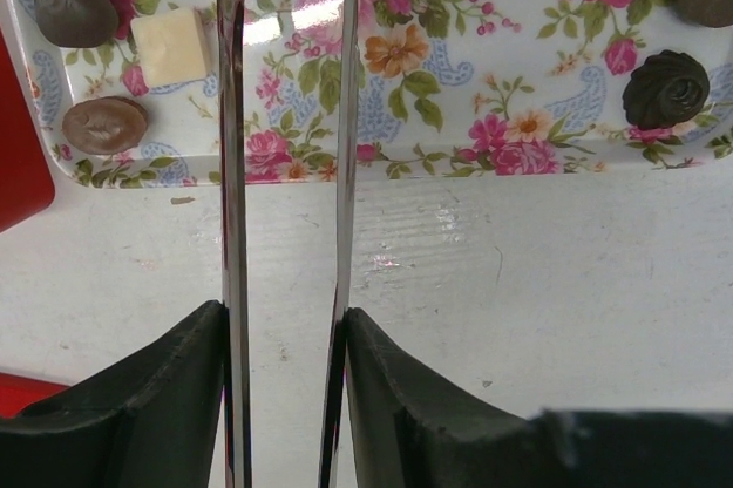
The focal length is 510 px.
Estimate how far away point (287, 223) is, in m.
0.250
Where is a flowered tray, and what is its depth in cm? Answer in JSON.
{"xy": [500, 59], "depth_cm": 20.5}
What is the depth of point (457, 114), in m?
0.216
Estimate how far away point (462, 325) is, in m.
0.259
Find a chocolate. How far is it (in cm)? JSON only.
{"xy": [665, 94], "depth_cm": 18.8}
